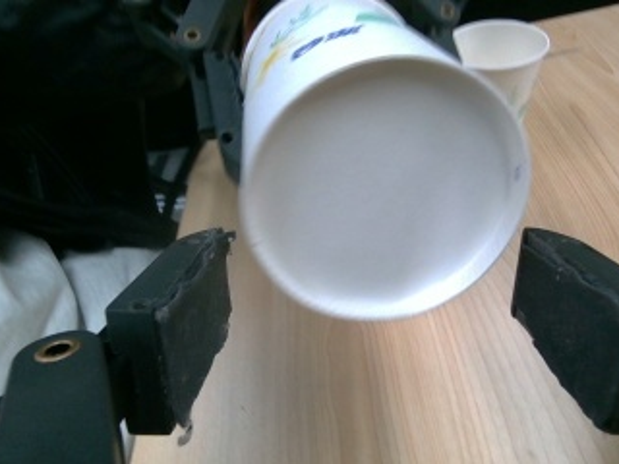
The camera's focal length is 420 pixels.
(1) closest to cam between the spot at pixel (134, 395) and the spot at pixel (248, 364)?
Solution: The spot at pixel (134, 395).
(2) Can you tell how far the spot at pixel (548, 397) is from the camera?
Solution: Approximately 20.6 cm.
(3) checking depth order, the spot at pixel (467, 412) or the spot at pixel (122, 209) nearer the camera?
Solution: The spot at pixel (467, 412).
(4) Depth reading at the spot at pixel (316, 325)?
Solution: Approximately 26.3 cm.
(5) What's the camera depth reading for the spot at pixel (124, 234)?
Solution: Approximately 34.0 cm.
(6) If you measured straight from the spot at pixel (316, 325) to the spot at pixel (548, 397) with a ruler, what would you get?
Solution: Approximately 13.3 cm.
